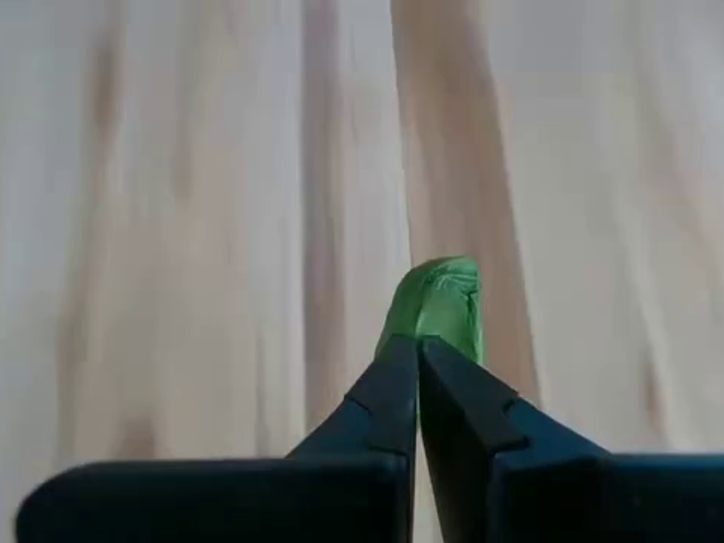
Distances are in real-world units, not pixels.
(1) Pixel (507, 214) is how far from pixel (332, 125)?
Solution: Straight line: 8.2 cm.
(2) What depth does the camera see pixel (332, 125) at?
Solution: I'd estimate 20.9 cm.
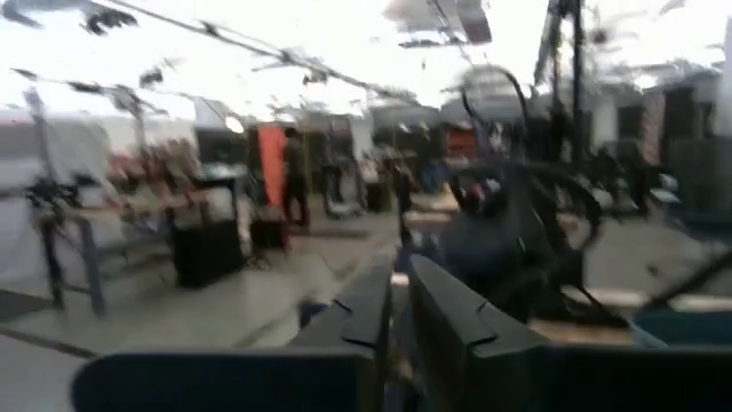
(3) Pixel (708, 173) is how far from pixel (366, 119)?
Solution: Straight line: 379.0 cm.
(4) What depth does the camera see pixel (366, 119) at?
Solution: I'd estimate 533.7 cm.
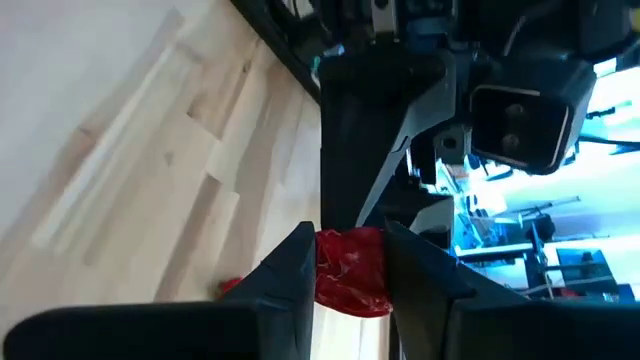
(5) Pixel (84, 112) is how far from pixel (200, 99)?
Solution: Straight line: 10.7 cm.
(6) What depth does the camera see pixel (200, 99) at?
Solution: I'd estimate 31.9 cm.
